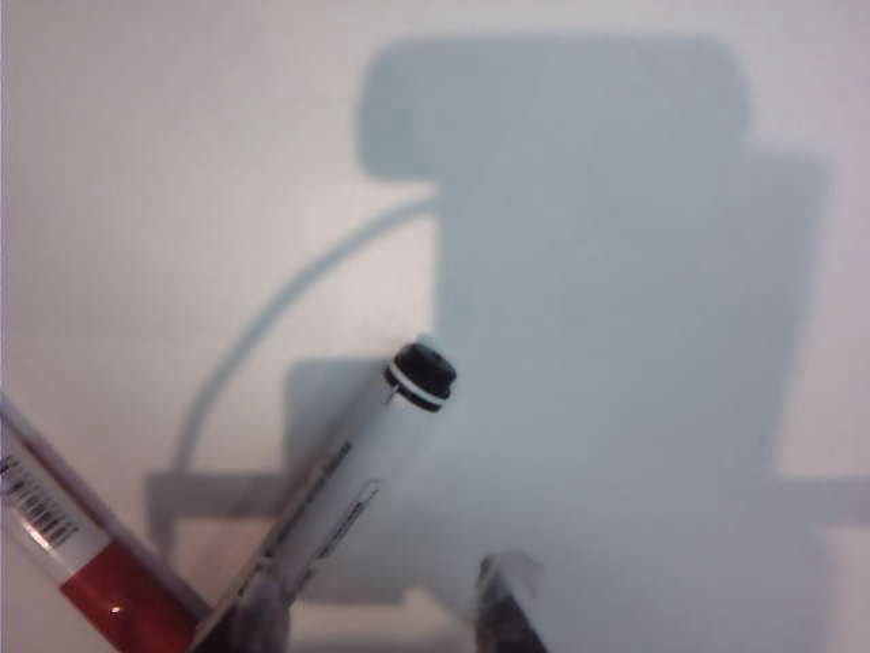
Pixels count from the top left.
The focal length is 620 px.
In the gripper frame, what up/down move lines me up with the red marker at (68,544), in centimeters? Go 4.0cm down.
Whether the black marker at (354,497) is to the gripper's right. no
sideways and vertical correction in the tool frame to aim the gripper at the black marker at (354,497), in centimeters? The gripper should go 1.2cm left and 2.6cm down.
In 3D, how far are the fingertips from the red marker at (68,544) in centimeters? Approximately 9.7cm.
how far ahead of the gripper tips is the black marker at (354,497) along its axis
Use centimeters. 3.8cm in the pointing direction.
